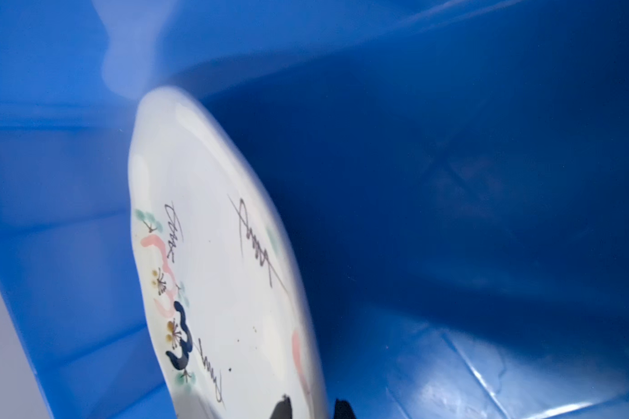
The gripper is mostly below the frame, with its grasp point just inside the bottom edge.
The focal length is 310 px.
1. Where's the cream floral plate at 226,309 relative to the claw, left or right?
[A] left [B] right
A
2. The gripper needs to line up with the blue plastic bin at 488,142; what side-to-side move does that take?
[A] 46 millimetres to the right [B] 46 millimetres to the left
A
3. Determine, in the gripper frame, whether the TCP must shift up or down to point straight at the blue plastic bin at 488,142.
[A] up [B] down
A
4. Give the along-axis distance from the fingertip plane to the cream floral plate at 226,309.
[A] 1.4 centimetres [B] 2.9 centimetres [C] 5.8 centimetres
C
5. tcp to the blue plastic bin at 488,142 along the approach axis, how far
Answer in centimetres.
1.8 centimetres
